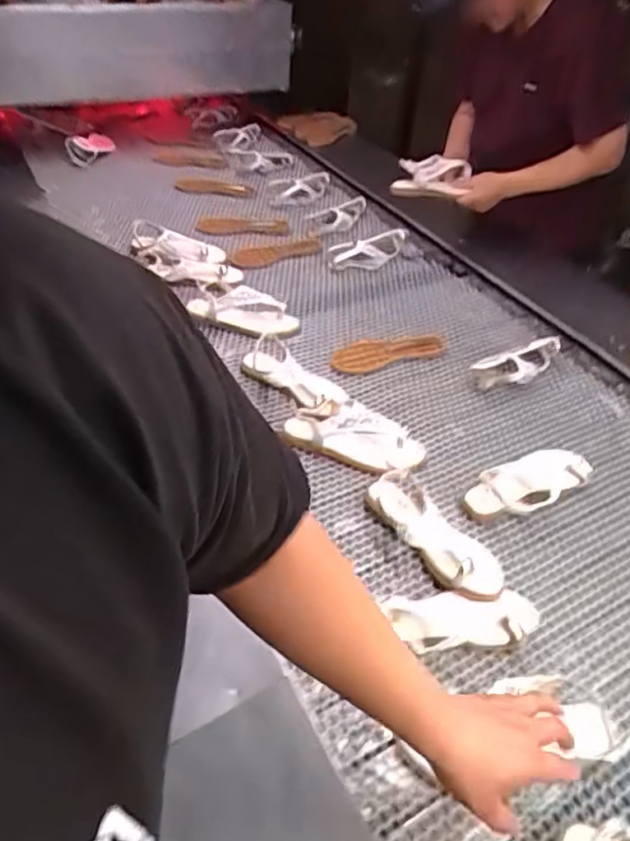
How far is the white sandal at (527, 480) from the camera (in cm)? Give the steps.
Edge pixels: (465, 509), (588, 462)
Physical size: about 20.6 cm
Size in pixels = sqrt((588 - 465)^2 + (509 - 462)^2) = 132 px
Focal length: about 580 px
Depth = focal length * physical size / size in pixels = 580 * 20.6 / 132 = 90.5 cm
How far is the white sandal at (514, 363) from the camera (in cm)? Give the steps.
Edge pixels: (471, 379), (560, 348)
Physical size: about 18.0 cm
Size in pixels = sqrt((560 - 471)^2 + (379 - 348)^2) = 94 px
Depth = focal length * physical size / size in pixels = 580 * 18.0 / 94 = 111.1 cm
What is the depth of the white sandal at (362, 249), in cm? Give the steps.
Edge pixels: (327, 259), (407, 238)
Physical size: about 20.7 cm
Size in pixels = sqrt((407 - 327)^2 + (259 - 238)^2) = 83 px
Depth = focal length * physical size / size in pixels = 580 * 20.7 / 83 = 144.7 cm
